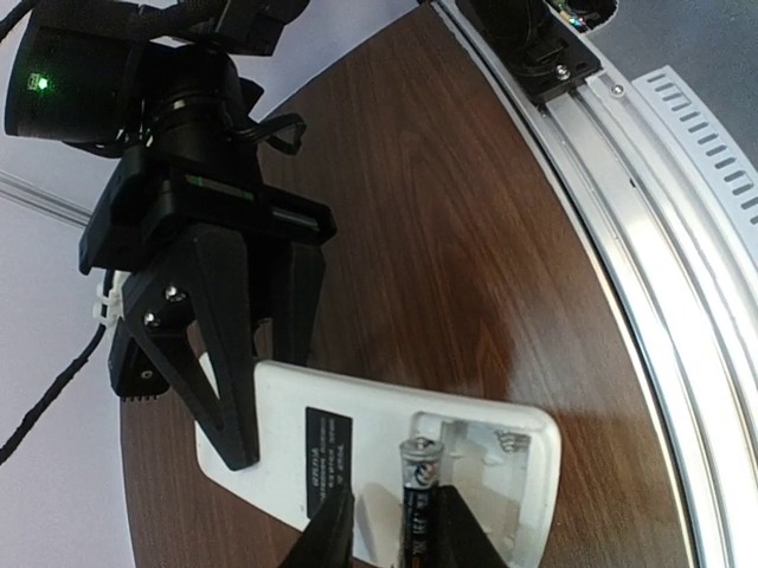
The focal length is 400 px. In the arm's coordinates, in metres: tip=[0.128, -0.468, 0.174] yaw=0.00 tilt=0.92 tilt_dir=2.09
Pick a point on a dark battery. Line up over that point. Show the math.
Dark battery: pixel (417, 491)
Spot straight below the gripper: (393, 502)
Error right in the image ≈ 0.012 m
Error up in the image ≈ 0.005 m
Image right, in the arm's axes = (cos(yaw), sin(yaw)) = (cos(0.00), sin(0.00)) = (1.000, 0.000)
Image up, in the arm's axes = (-sin(yaw), cos(yaw)) = (0.000, 1.000)
Move = error right * image right + error up * image up = 0.012 * (1.000, 0.000) + 0.005 * (0.000, 1.000) = (0.012, 0.005) m
New position = tip + move = (0.128, -0.468) + (0.012, 0.005) = (0.140, -0.463) m
Length of the move = sqrt(0.012^2 + 0.005^2) = 0.013 m
Already lined up (within 0.02 m)? 0.013 < 0.02, so yes
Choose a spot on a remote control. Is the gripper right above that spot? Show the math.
Remote control: pixel (355, 438)
Spot straight below the gripper: (393, 502)
Error right in the image ≈ -0.008 m
Error up in the image ≈ 0.017 m
Image right, in the arm's axes = (cos(yaw), sin(yaw)) = (cos(0.00), sin(0.00)) = (1.000, 0.000)
Image up, in the arm's axes = (-sin(yaw), cos(yaw)) = (0.000, 1.000)
Move = error right * image right + error up * image up = -0.008 * (1.000, 0.000) + 0.017 * (0.000, 1.000) = (-0.008, 0.017) m
New position = tip + move = (0.128, -0.468) + (-0.008, 0.017) = (0.120, -0.451) m
Length of the move = sqrt((-0.008)^2 + 0.017^2) = 0.019 m
Lined up (within 0.02 m)? 0.019 < 0.02, so yes
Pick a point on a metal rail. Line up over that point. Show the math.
Metal rail: pixel (663, 237)
Spot straight below the gripper: (393, 502)
Error right in the image ≈ 0.099 m
Error up in the image ≈ 0.124 m
Image right, in the arm's axes = (cos(yaw), sin(yaw)) = (cos(0.00), sin(0.00)) = (1.000, 0.000)
Image up, in the arm's axes = (-sin(yaw), cos(yaw)) = (0.000, 1.000)
Move = error right * image right + error up * image up = 0.099 * (1.000, 0.000) + 0.124 * (0.000, 1.000) = (0.099, 0.124) m
New position = tip + move = (0.128, -0.468) + (0.099, 0.124) = (0.227, -0.344) m
Length of the move = sqrt(0.099^2 + 0.124^2) = 0.159 m
Already lined up (within 0.02 m)? 0.159 >= 0.02, so no
